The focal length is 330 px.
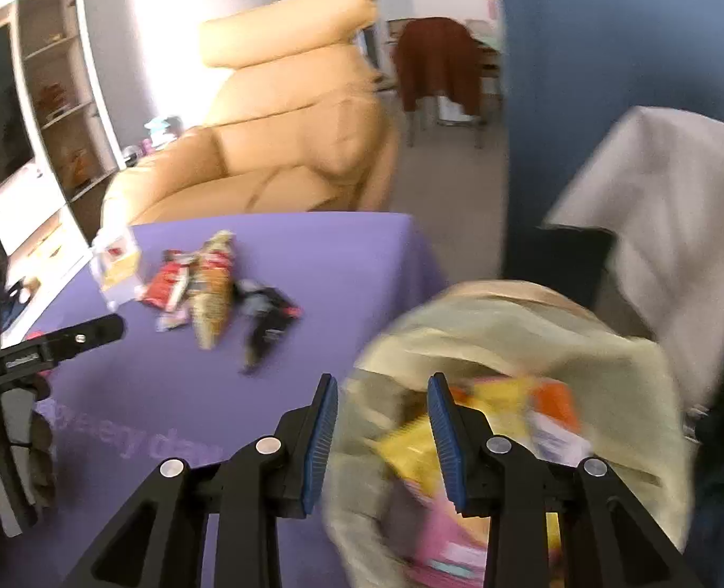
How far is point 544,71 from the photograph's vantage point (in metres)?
0.271

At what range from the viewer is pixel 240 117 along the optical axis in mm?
885

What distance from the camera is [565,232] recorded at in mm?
392

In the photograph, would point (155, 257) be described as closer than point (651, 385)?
No

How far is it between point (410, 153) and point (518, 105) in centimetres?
188.7

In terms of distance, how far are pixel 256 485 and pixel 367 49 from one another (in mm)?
4491

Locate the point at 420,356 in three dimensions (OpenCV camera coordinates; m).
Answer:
(0.036, 0.038, 0.197)

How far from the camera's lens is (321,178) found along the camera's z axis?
516 mm

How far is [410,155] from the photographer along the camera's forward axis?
202.4cm

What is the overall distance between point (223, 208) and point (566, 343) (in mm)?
591

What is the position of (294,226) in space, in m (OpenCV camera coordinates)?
(-0.077, -0.078, 0.365)

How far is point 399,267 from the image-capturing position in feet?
0.961

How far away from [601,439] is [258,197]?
609 millimetres

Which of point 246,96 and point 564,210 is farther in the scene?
point 246,96

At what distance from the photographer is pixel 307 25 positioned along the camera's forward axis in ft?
2.464

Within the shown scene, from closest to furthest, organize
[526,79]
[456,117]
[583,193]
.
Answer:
[526,79] < [583,193] < [456,117]

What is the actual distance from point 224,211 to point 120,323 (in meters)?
0.430

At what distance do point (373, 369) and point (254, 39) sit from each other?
1.120 metres

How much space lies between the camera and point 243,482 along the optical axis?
0.062 metres

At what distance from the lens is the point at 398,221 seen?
0.341m

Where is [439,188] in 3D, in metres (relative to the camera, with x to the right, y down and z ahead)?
(0.401, -0.556, 1.627)

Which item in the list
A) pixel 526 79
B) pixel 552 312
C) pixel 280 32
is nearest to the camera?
pixel 552 312

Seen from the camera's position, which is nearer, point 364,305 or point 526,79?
point 364,305
